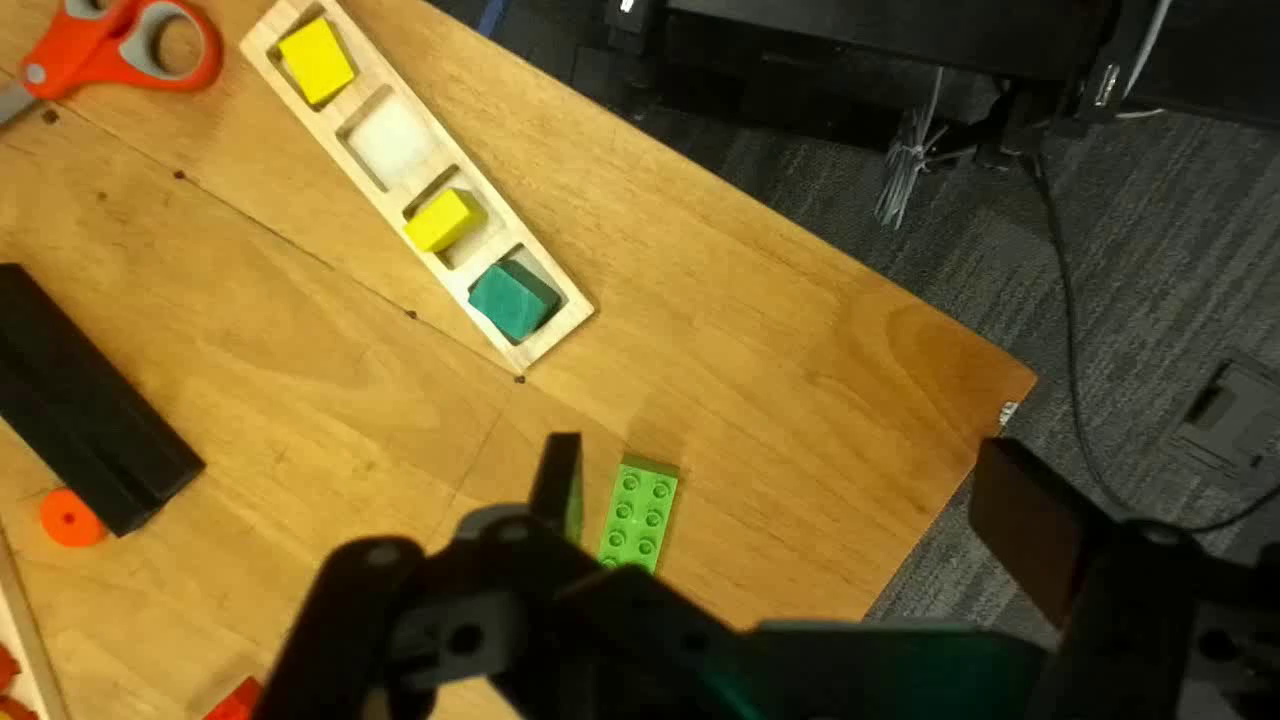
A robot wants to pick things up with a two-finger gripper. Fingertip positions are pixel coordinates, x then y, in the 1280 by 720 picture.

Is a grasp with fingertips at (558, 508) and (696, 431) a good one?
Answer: No

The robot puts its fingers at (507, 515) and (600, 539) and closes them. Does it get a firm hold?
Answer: No

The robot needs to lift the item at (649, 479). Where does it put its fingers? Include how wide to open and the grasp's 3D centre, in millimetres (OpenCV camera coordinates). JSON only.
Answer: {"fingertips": [[595, 485], [690, 510]], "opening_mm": 53, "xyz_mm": [-1, 72, 395]}

